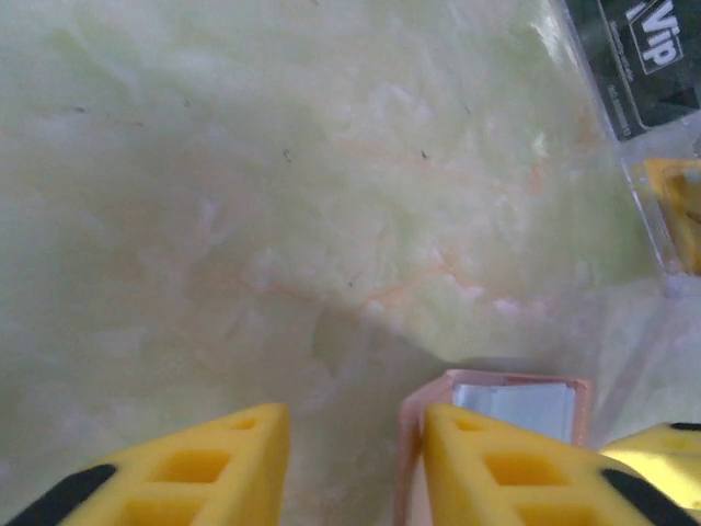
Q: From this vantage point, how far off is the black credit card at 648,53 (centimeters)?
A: 19.6 centimeters
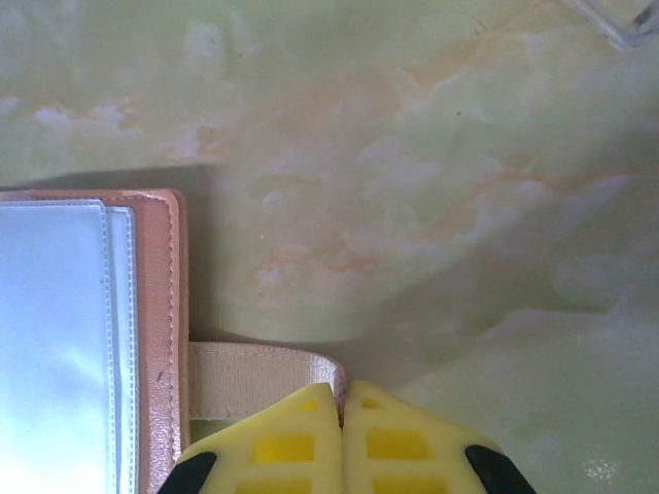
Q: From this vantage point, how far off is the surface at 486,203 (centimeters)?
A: 9.0 centimeters
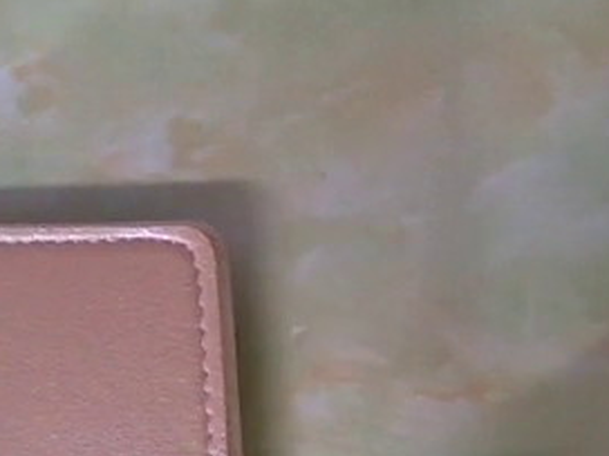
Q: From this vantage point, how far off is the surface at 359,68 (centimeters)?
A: 11.8 centimeters
